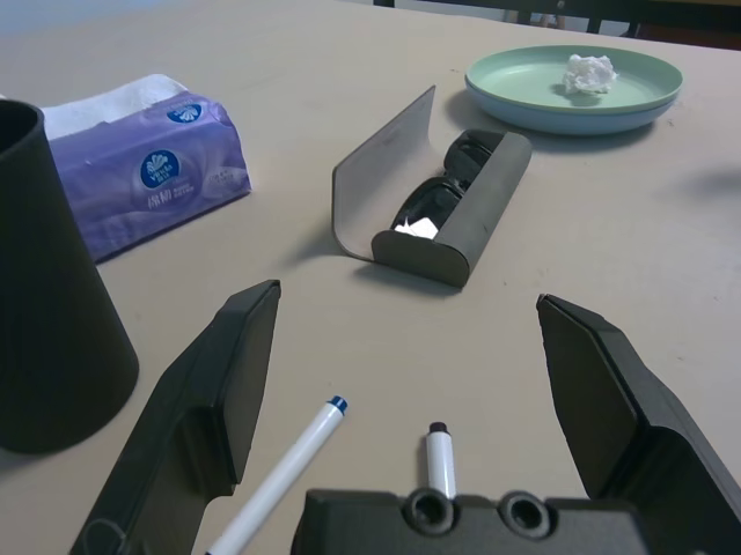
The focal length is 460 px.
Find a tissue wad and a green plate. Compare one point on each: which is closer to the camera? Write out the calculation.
Tissue wad: at (140, 174), depth ≈ 27.8 cm
Green plate: at (523, 75), depth ≈ 49.2 cm
Compare the depths: 27.8 < 49.2
Answer: tissue wad
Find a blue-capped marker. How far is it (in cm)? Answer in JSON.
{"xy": [240, 531], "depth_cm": 15.7}
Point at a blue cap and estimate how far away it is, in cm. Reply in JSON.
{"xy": [338, 401], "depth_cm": 19.9}
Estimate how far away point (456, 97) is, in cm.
48.1
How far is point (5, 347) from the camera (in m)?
0.15
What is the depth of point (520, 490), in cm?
17.1
